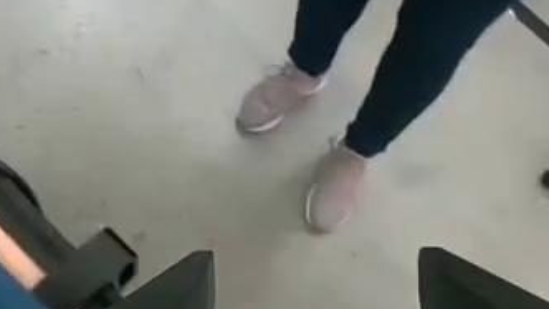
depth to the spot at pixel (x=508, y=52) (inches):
64.0
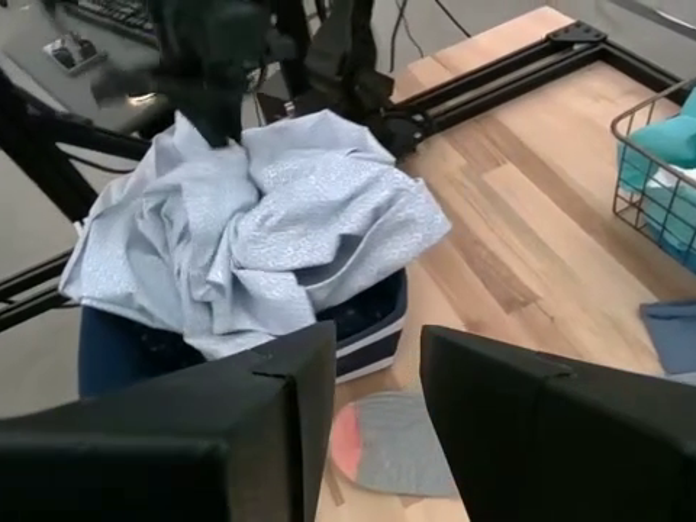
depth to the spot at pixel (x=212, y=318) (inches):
15.5
